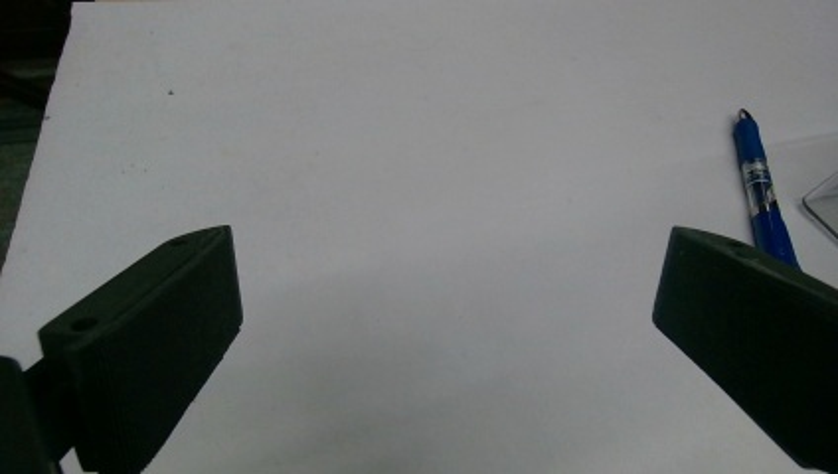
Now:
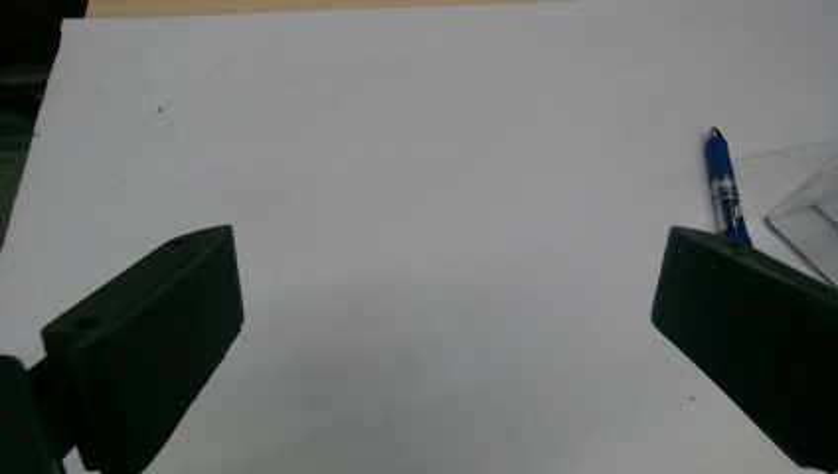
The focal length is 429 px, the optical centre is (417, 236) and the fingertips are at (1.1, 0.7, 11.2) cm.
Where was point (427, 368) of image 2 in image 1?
[441, 363]
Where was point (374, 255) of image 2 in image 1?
[389, 241]
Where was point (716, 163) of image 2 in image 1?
[746, 146]
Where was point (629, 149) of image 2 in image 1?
[653, 132]
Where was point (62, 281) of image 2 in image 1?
[74, 264]
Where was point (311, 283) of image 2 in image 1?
[324, 269]
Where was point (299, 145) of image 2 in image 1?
[313, 127]
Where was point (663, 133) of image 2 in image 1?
[688, 115]
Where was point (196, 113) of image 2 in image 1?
[208, 95]
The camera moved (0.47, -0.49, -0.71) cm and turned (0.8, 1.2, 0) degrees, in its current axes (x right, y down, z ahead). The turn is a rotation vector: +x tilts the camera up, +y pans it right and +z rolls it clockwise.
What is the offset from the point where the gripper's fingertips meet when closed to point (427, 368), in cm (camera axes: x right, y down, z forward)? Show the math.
In image 1: (441, 363)
Lens distortion: small
With the camera's turn undone = (441, 363) rotated by (-0.8, -1.2, 0) degrees = (432, 369)
Disparity in x = 432 - 427 = 5 px, too small to triangulate
Depth by eye: about 17.4 cm
Right of the camera = (x - centre x) * depth / focal length = (427 - 417) * 17.4 / 429 = 0.4 cm
Down from the camera = (y - centre y) * depth / focal length = (368 - 236) * 17.4 / 429 = 5.4 cm
From the fingertips = (right, down, depth) - fingertips = (0.4, 5.4, 17.4) - (1.1, 0.7, 11.2) = (-0.7, 4.7, 6.2) cm
Between the fingers? no
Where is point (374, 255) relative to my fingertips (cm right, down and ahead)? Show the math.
In image 1: (389, 241)
Lens distortion: small
With the camera's turn undone = (389, 241) rotated by (-0.8, -1.2, 0) degrees = (380, 247)
Disparity in y = 247 - 255 = -8 px, too small to triangulate
Depth by eye: about 20.3 cm
Right of the camera = (x - centre x) * depth / focal length = (374 - 417) * 20.3 / 429 = -2.0 cm
Down from the camera = (y - centre y) * depth / focal length = (255 - 236) * 20.3 / 429 = 0.9 cm
From the fingertips = (right, down, depth) - fingertips = (-2.0, 0.9, 20.3) - (1.1, 0.7, 11.2) = (-3.1, 0.2, 9.1) cm
Between the fingers? no
